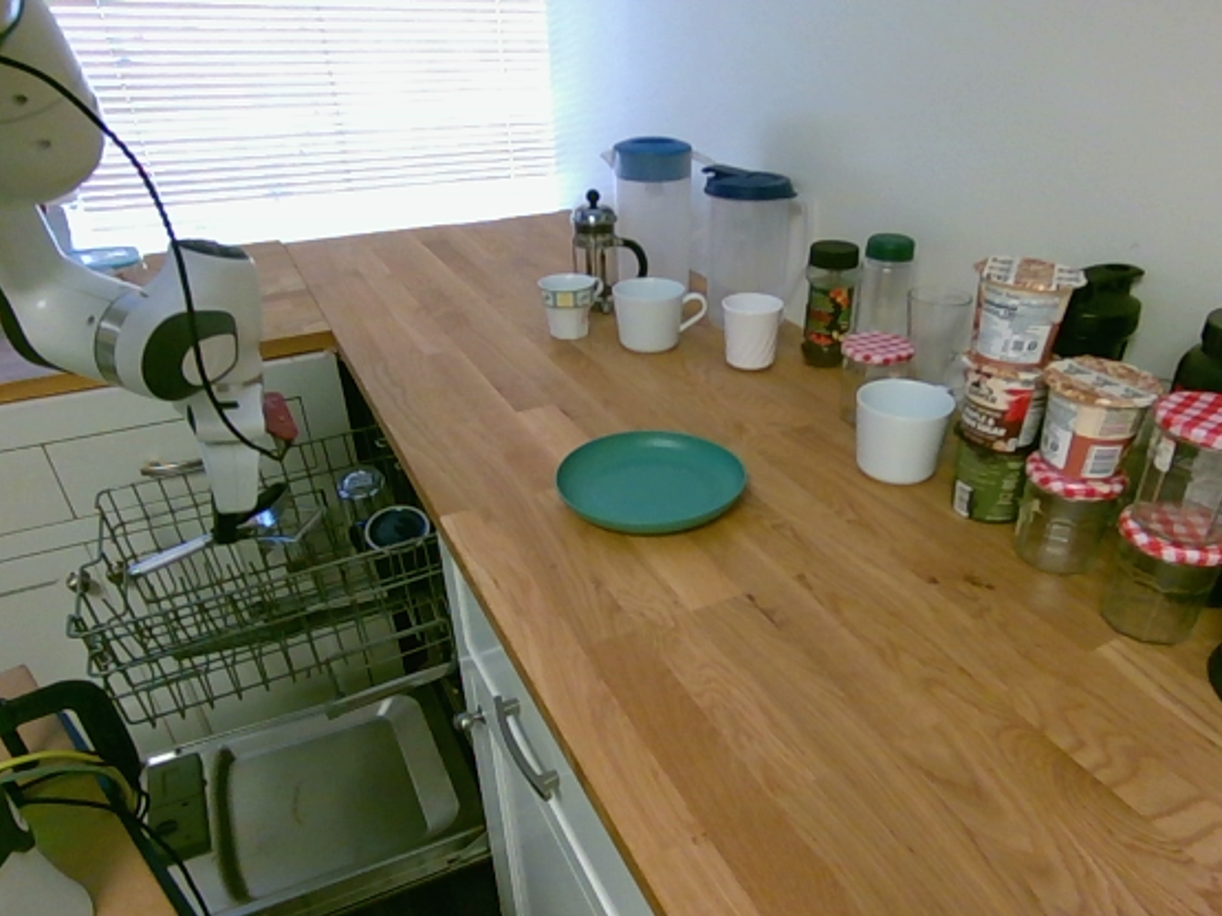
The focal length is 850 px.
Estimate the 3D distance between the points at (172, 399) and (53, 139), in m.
0.259
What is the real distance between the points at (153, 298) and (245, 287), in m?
0.090
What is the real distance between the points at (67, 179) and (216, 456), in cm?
30.9
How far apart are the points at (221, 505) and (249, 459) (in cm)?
5.7
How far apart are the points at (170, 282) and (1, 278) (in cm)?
12.6
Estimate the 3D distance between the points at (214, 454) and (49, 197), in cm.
29.3
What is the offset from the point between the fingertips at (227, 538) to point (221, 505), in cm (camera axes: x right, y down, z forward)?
6.2, -3.6, -13.2
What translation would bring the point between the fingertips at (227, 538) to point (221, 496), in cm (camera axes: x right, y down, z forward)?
6.4, -4.5, -13.6
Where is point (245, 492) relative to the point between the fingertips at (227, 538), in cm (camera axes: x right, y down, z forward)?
8.4, -5.0, -12.6
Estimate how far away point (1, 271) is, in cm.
72.0
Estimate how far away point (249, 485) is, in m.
0.887
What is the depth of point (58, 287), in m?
0.762
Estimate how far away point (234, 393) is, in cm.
88.1
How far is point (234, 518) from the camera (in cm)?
98.8
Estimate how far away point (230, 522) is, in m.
0.990
